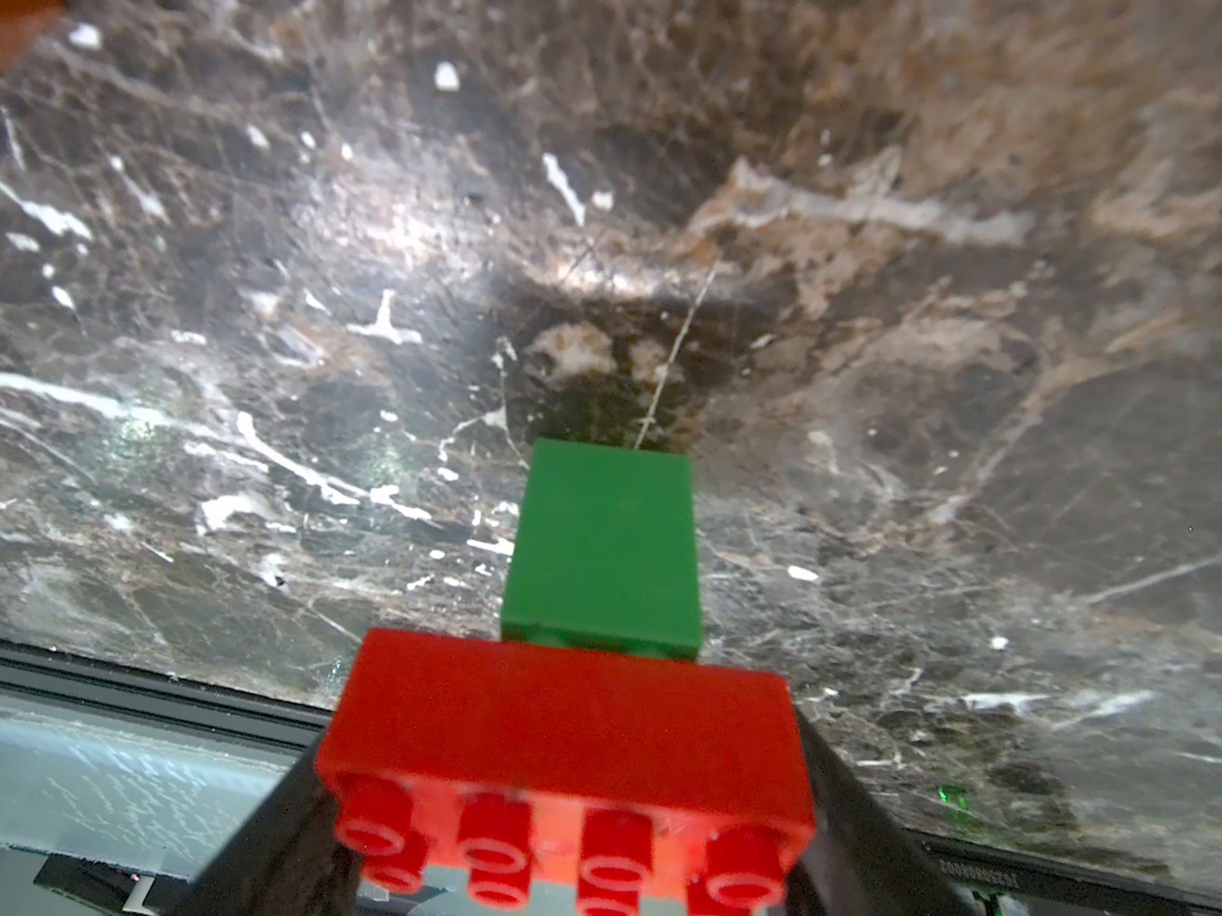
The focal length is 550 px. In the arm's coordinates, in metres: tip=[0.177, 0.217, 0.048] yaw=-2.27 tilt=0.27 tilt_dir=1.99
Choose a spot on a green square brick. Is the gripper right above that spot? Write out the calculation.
Green square brick: pixel (603, 576)
Going straight down, the gripper lands at: (570, 735)
Offset right in the picture ≈ 0.004 m
Offset up in the picture ≈ 0.023 m
Picture right, in the arm's axes = (cos(yaw), sin(yaw)) = (cos(-2.27), sin(-2.27)) = (-0.644, -0.765)
Picture up, in the arm's axes = (-sin(yaw), cos(yaw)) = (0.765, -0.644)
Move = offset right × picture right + offset up × picture up = 0.004 × (-0.644, -0.765) + 0.023 × (0.765, -0.644) = (0.015, -0.018) m
New position = tip + move = (0.177, 0.217) + (0.015, -0.018) = (0.192, 0.199) m
Distance to move = √(0.015² + (-0.018)²) = 0.023 m
Lined up (within 0.02 m)? 0.023 ≥ 0.02, so no
